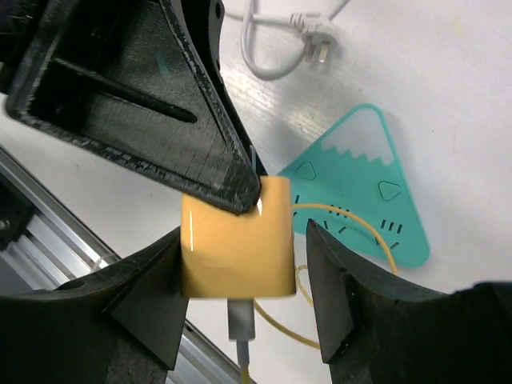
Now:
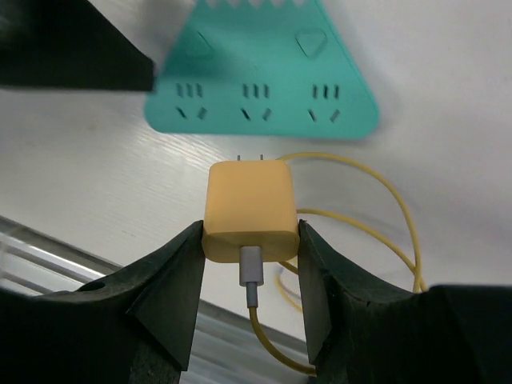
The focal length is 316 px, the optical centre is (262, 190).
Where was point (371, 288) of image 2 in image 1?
on the gripper
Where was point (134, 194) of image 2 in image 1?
hidden
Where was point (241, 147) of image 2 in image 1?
hidden
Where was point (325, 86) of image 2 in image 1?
[392, 222]
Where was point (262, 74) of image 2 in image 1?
[347, 202]
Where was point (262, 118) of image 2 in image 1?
[337, 231]
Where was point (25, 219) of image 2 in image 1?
[121, 251]
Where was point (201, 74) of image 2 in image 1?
[302, 189]
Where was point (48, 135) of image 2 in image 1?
[167, 195]
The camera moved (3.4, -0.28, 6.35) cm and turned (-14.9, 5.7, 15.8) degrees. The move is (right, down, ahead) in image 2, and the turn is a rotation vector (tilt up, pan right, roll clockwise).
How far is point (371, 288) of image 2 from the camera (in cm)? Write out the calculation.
Same point in image 1: it moves with the camera, so can't triangulate
Depth by eye ≈ 7.3 cm
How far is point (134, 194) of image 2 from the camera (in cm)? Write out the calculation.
Same point in image 1: hidden, so can't triangulate
Depth by eye ≈ 25.7 cm
